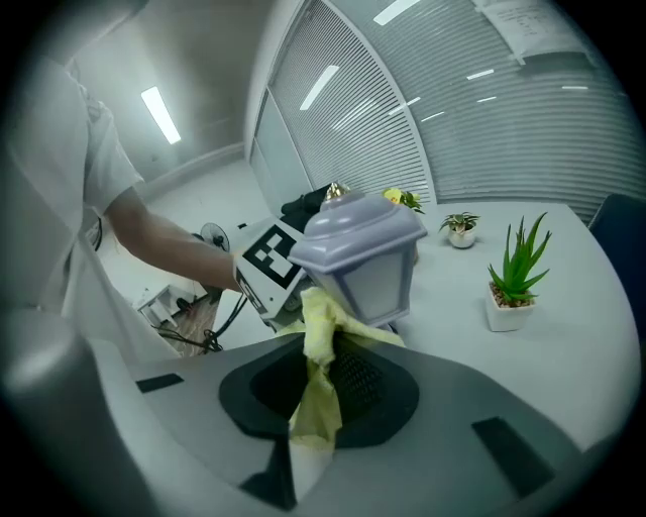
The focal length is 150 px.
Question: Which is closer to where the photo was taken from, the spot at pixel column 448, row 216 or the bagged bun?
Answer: not in view

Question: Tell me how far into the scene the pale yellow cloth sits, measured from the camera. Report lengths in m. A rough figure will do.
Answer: 0.07 metres

